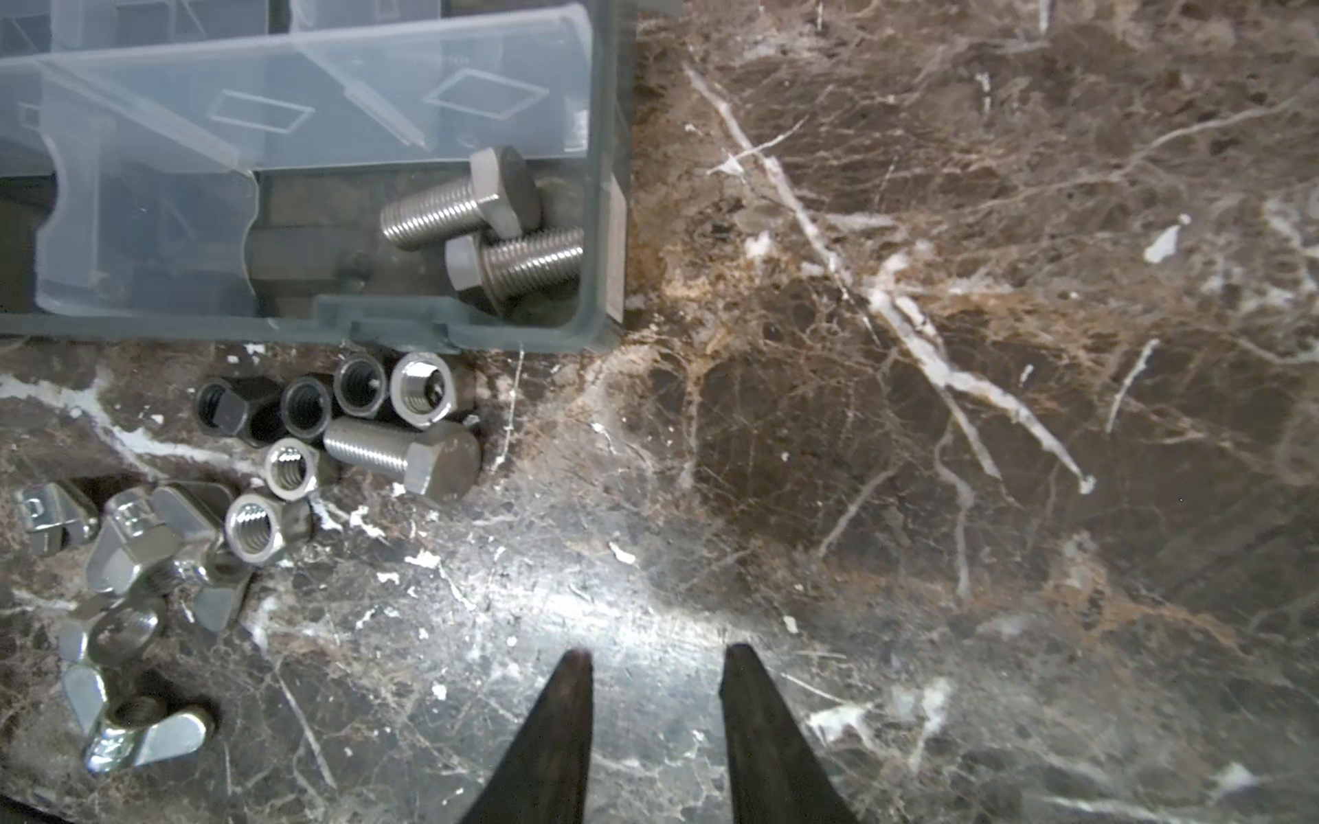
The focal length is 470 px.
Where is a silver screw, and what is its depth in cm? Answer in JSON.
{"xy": [433, 461], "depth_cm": 14.0}
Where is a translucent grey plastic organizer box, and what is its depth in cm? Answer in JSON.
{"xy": [227, 144], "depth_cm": 15.6}
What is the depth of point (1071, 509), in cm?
13.4
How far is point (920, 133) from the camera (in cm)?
14.2
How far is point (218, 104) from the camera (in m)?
0.134
